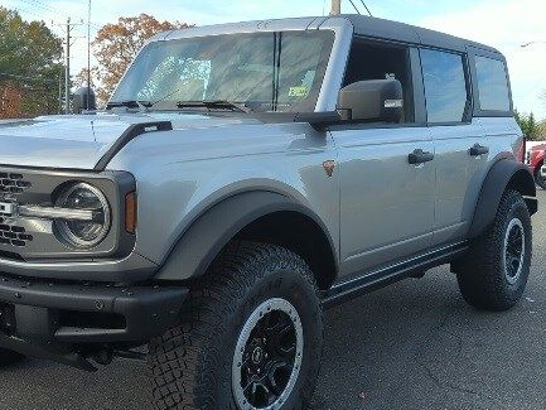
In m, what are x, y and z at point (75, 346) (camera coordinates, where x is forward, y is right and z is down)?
(2.53, -0.72, 0.52)

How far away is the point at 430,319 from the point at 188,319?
2.89 meters

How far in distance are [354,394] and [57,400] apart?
1505 millimetres

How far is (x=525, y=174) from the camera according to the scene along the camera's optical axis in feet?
17.8

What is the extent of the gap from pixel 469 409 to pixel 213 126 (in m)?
1.87

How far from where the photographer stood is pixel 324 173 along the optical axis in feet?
10.9

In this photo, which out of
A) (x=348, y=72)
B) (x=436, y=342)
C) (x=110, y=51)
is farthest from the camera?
(x=110, y=51)

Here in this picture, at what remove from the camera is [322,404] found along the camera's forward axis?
3.49 meters

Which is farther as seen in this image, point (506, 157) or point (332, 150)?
point (506, 157)

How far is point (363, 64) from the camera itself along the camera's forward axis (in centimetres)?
399

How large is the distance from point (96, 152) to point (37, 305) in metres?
0.58

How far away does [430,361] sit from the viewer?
13.7 feet

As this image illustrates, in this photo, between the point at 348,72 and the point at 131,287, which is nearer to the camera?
the point at 131,287

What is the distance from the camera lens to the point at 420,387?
375 cm

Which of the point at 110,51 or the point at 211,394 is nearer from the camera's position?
the point at 211,394

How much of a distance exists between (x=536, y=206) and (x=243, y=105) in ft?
10.7

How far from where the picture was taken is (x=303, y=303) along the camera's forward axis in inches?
119

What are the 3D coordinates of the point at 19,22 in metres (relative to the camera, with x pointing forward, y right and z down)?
(73.41, -26.92, -19.44)

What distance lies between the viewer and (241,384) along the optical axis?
284 centimetres

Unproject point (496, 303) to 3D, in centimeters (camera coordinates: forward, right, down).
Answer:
(517, 161, 71)

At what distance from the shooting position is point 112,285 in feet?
8.08

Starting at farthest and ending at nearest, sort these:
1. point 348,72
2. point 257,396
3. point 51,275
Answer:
point 348,72
point 257,396
point 51,275

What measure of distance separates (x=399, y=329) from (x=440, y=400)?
4.11ft
